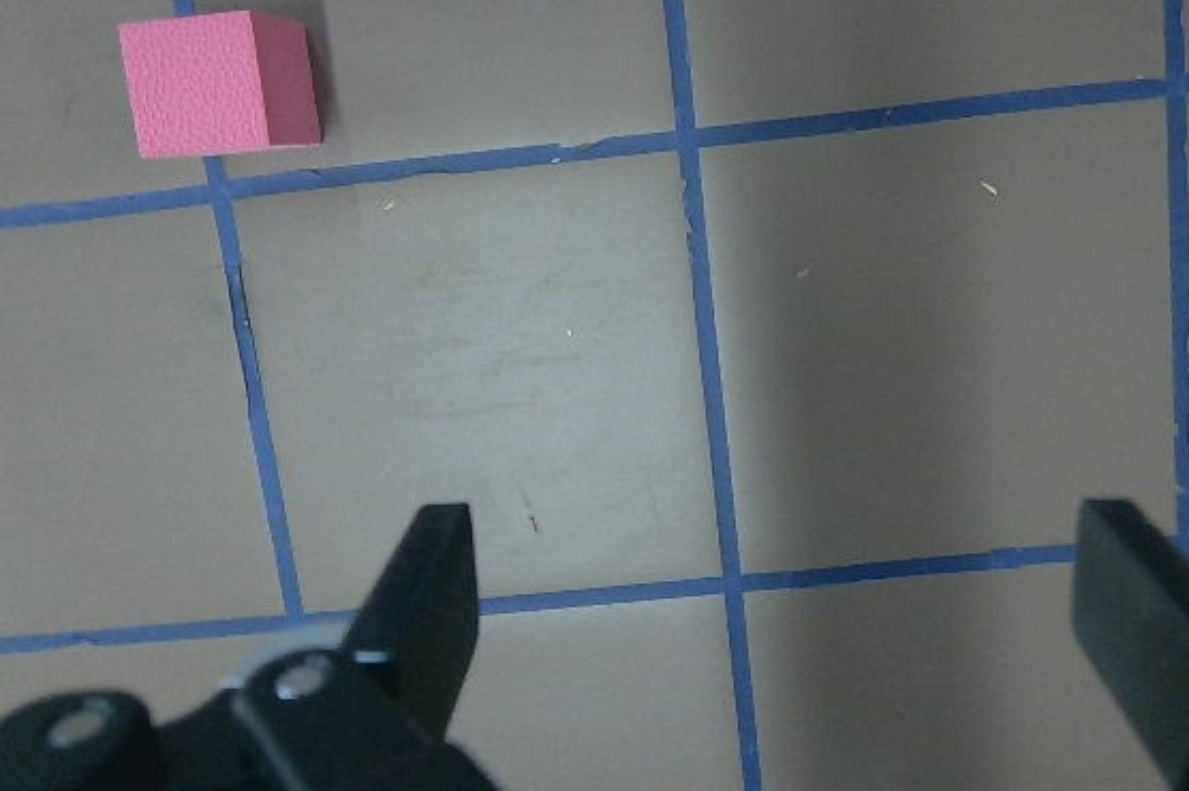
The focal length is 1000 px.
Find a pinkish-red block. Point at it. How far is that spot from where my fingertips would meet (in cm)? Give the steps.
Where the fingertips would meet: pixel (774, 517), depth ≈ 15.9 cm
Pinkish-red block: pixel (221, 84), depth ≈ 44.4 cm
Forward = object depth − fingertip depth = 44.4 − 15.9 = 28.5 cm
Right of the fingertips ≈ -22.5 cm
Down from the fingertips ≈ -12.3 cm
Distance = √(forward² + right² + down²) = √(28.5² + (-22.5)² + (-12.3)²) = 38.3 cm
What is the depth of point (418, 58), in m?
0.50
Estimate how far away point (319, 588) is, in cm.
54.8
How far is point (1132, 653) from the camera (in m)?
0.12
